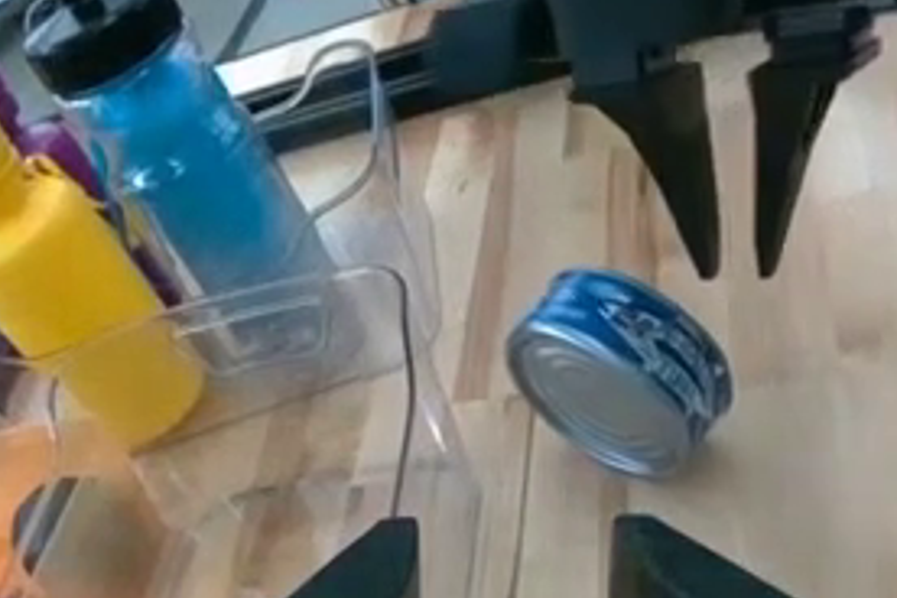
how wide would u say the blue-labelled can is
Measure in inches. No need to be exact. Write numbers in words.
three inches
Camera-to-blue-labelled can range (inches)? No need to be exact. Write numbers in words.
fifteen inches
